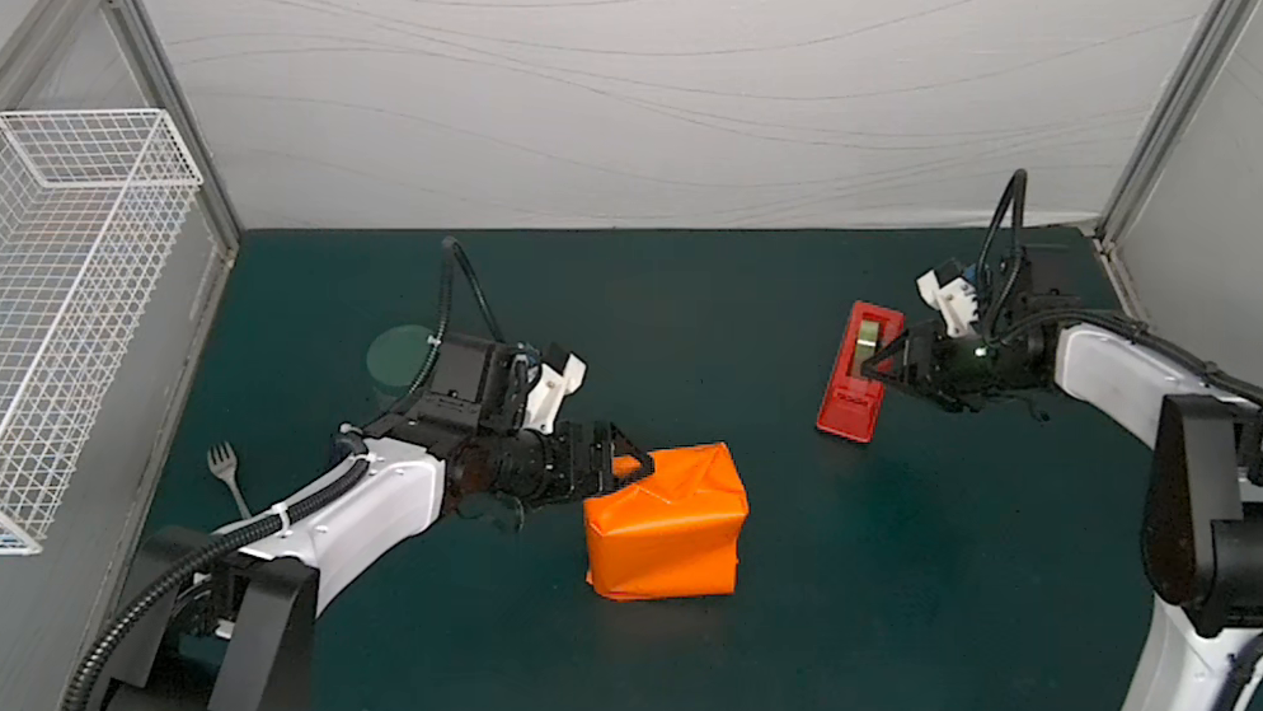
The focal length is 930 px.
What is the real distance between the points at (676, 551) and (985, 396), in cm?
32.7
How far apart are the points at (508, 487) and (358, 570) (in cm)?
20.8
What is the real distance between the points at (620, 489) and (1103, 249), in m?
0.831
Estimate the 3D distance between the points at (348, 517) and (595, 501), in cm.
29.5
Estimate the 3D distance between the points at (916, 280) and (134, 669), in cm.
78.6
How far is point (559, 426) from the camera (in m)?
0.818
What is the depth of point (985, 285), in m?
0.937
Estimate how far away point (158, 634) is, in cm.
46.3
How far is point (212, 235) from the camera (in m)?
1.245
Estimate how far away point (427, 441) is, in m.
0.661
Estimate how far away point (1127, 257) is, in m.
1.287
